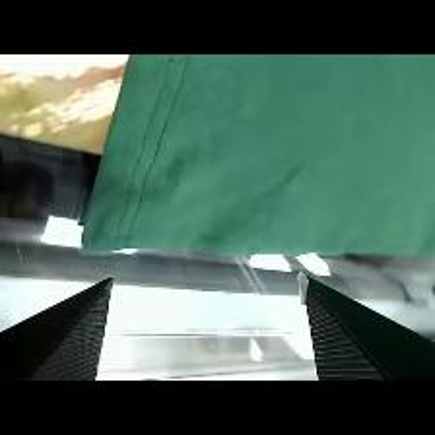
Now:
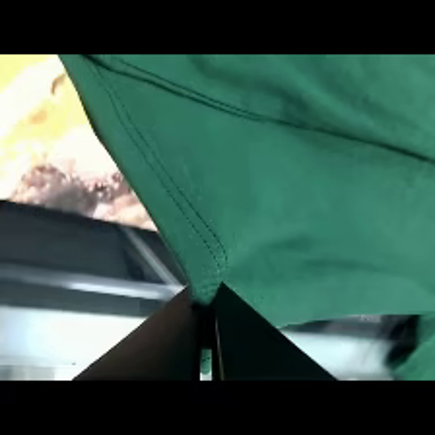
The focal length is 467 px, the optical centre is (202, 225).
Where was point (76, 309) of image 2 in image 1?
[122, 280]
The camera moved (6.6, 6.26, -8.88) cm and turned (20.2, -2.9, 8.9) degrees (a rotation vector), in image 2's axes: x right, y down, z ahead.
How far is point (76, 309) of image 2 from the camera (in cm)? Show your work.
Match in image 1: (122, 280)
Lens distortion: small
Without the rotation = (122, 280) rotated by (-20.2, 2.9, -8.9) degrees = (163, 472)
Disparity in y = 472 - 309 = 163 px
Pixels from centre = 472 - 225 = 247 px
Depth = (focal length * move down - pixels from centre * move ahead) / disparity = (467 * 6.26 - 247 * (-8.88)) / 163 = (2923.42 - (-2193.36)) / 163 = 5116.78 / 163 = 31.4 cm
